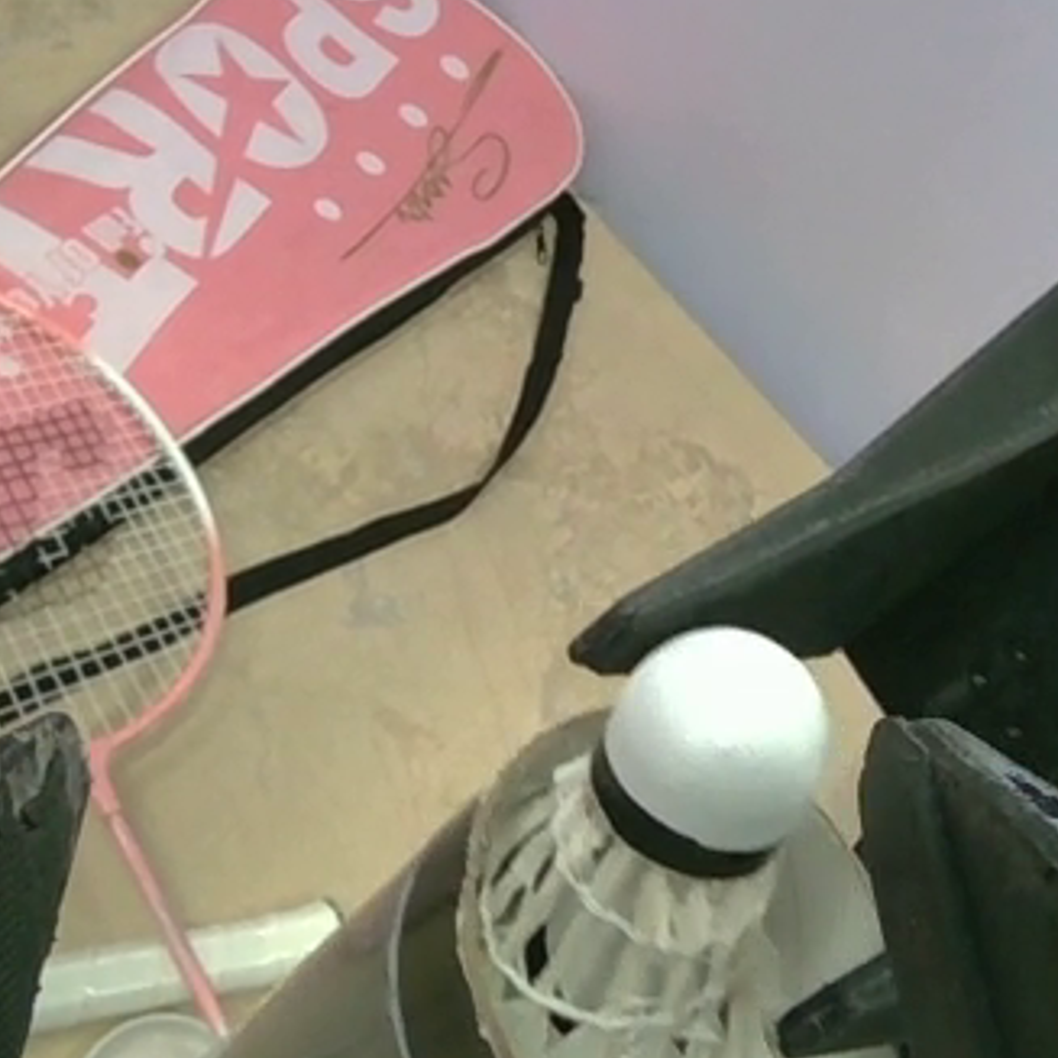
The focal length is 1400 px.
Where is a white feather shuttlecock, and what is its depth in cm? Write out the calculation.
Position in the image: (629, 878)
Edges: (483, 878), (764, 920)
Size in pixels = √((764 − 483)² + (920 − 878)²) = 284 px
True size ≈ 3.5 cm
Depth = focal length × true size ÷ size in pixels = 1400 × 3.5 ÷ 284 = 17.3 cm
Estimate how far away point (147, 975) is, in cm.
50.4
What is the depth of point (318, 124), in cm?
80.9
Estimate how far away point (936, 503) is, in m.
0.196
